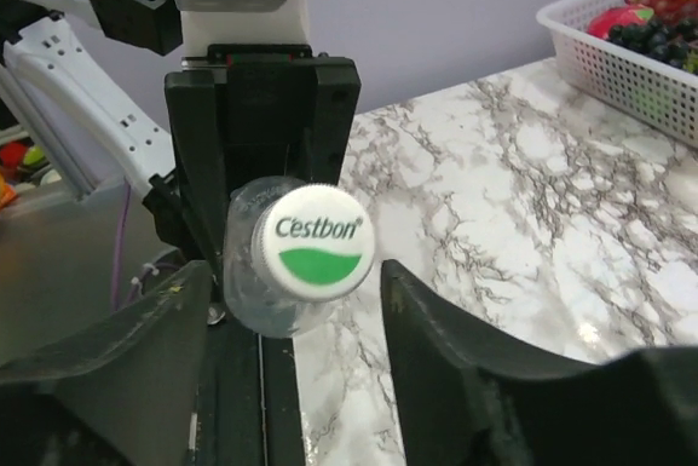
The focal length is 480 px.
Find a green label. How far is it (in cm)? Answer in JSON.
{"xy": [315, 265], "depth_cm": 12.6}
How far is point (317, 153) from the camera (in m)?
0.233
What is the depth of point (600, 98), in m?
0.633
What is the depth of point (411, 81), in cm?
79.1
